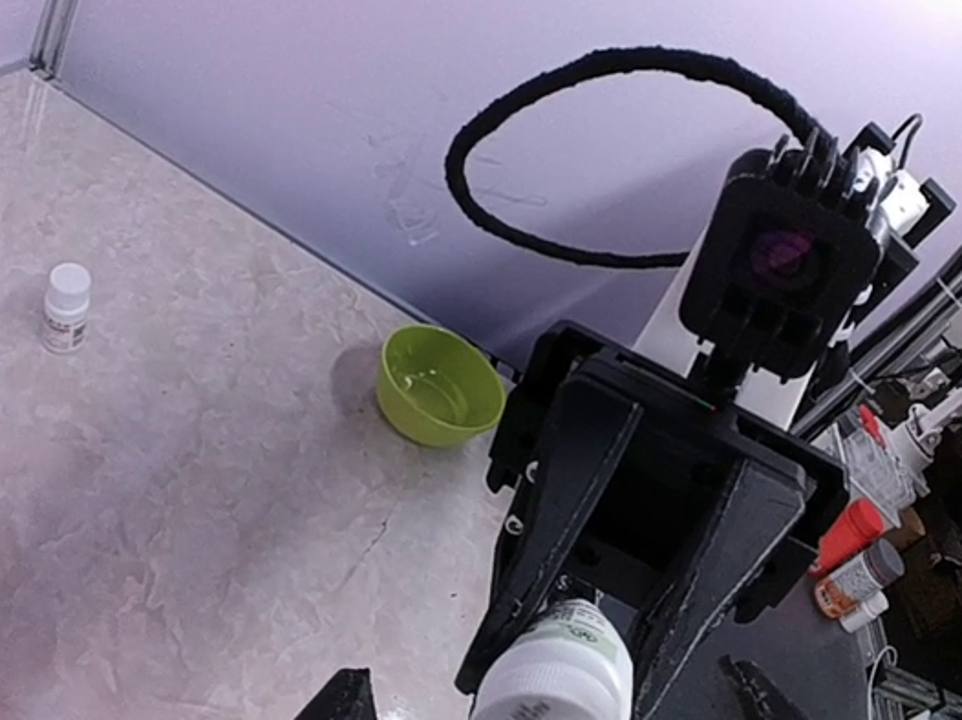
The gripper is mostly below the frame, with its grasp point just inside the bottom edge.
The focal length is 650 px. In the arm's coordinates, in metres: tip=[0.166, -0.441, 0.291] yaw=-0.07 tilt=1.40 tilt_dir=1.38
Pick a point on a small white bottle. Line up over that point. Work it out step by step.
Small white bottle: pixel (66, 298)
Going straight down, the gripper lands at: (545, 696)
Error right in the picture ≈ -0.213 m
Error up in the picture ≈ 0.256 m
Picture right, in the arm's axes = (cos(yaw), sin(yaw)) = (cos(-0.07), sin(-0.07)) = (0.998, -0.070)
Picture up, in the arm's axes = (-sin(yaw), cos(yaw)) = (0.070, 0.998)
Move = error right × picture right + error up × picture up = -0.213 × (0.998, -0.070) + 0.256 × (0.070, 0.998) = (-0.195, 0.270) m
Target = tip + move = (0.166, -0.441) + (-0.195, 0.270) = (-0.029, -0.171) m
Length of the move = √((-0.195)² + 0.270²) = 0.333 m
Lined up to begin with (within 0.02 m)? 0.333 ≥ 0.02, so no
